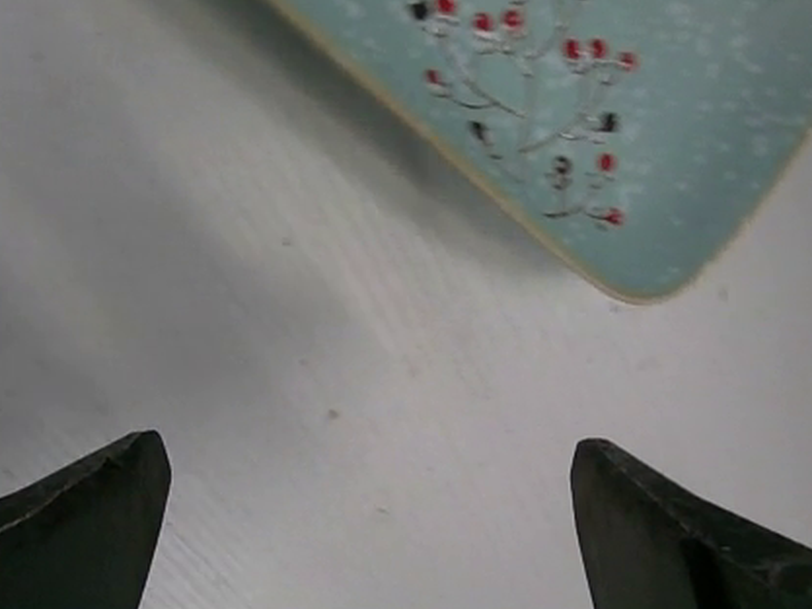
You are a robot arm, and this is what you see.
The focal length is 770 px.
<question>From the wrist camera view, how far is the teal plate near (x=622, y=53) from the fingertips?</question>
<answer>13 cm</answer>
